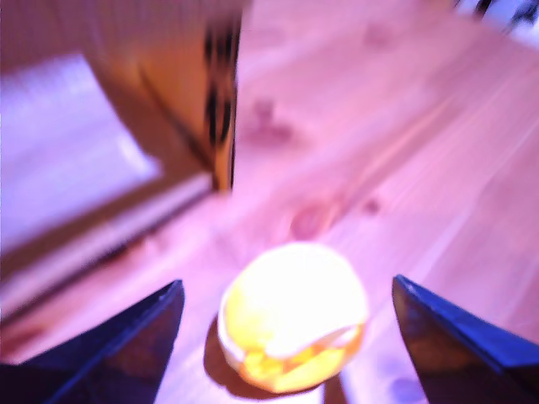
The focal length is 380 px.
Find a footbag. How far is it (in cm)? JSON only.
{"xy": [292, 316], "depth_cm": 13.2}
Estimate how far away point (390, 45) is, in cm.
36.0
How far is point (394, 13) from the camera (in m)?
0.41
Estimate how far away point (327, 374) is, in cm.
14.4
